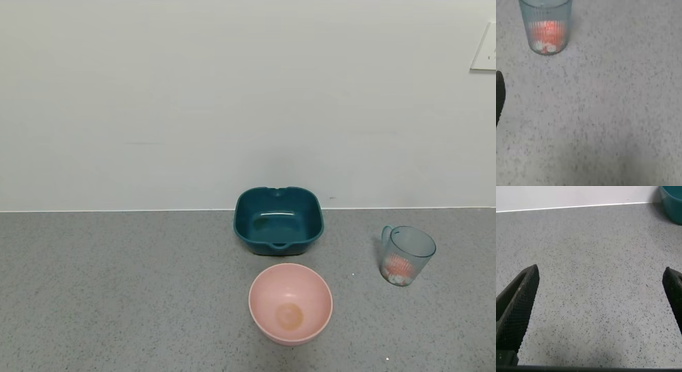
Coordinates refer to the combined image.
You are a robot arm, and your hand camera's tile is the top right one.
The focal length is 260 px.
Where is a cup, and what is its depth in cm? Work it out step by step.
Position in the image: (545, 13)
Opposite edges: (521, 15), (570, 15)
Size in the image = 570 - 521 = 49 px
Real size: about 7.4 cm
Depth = focal length * real size / size in the image = 260 * 7.4 / 49 = 39.3 cm
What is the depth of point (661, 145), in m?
0.379
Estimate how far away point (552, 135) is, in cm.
37.8
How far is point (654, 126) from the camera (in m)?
0.395
